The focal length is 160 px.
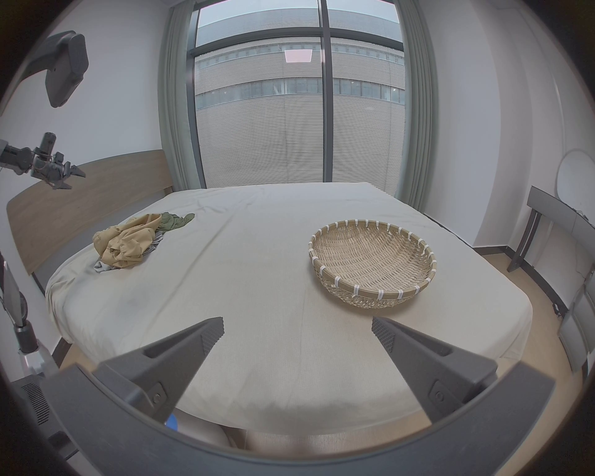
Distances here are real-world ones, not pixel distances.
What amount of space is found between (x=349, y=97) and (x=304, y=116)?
1.613 feet

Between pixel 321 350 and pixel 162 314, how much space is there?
1.074 ft

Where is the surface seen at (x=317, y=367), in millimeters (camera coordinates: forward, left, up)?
(190, -29, -183)

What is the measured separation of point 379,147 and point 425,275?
1.647 metres

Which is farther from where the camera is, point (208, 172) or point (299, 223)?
point (208, 172)

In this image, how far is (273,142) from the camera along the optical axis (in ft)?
4.995

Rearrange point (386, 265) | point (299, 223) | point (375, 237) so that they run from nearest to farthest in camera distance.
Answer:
point (386, 265)
point (375, 237)
point (299, 223)

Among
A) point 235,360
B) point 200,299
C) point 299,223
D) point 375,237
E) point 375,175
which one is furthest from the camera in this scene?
point 375,175

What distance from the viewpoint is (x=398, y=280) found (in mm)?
308

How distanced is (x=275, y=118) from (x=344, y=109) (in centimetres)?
69.0

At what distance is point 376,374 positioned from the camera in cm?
16.8

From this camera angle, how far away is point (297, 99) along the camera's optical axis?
1.308 m

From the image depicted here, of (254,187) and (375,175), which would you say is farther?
(375,175)

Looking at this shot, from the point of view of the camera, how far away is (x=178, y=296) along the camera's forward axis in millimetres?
308

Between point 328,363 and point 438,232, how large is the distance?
64.6 centimetres

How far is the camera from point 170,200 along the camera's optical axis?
43.68 inches

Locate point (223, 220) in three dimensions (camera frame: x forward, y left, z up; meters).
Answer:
(0.675, 0.325, 0.080)

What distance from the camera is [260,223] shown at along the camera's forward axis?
627mm

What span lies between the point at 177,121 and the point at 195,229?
1453 millimetres

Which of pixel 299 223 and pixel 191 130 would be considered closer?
pixel 299 223

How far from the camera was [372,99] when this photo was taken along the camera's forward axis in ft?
3.906

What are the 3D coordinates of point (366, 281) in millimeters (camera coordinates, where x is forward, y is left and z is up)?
(321, -149, -92)

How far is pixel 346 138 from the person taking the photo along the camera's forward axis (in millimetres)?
1406
